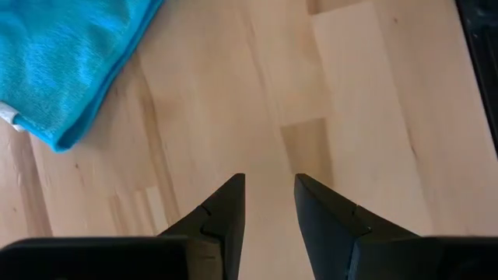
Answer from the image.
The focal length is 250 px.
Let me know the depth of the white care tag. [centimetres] About 18.0 cm.
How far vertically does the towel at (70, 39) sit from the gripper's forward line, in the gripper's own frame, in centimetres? 6.4 cm up.
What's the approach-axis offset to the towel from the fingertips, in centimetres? About 10.0 cm.
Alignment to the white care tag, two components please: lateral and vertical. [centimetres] 18.5 cm to the left, 1.5 cm up.
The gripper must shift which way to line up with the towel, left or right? Left.
